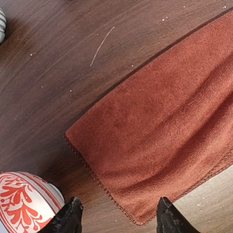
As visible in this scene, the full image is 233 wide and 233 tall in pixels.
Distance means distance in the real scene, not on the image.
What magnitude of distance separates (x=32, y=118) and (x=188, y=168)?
0.202 metres

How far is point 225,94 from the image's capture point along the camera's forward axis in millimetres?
145

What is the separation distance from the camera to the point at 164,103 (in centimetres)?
16.2

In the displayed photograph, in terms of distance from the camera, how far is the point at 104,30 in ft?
0.578

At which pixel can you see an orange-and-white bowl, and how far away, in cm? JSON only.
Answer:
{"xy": [25, 201], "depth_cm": 18.8}

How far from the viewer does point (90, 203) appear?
0.186 m

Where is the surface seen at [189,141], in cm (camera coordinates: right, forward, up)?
(7.4, 15.5, -2.5)

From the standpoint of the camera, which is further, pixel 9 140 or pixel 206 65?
pixel 9 140

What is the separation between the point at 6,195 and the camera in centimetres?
16.8

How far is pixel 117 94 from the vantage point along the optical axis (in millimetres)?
171

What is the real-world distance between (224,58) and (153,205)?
18.6 cm

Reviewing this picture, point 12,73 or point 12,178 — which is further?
point 12,73

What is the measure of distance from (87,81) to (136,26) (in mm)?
86

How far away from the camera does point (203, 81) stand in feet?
0.498

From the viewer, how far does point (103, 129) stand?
17.6cm

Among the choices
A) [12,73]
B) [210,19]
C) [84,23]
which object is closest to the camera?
[210,19]

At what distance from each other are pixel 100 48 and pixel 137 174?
0.148 meters

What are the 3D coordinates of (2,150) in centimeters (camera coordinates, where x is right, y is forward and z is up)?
(-18.8, 22.1, -5.5)
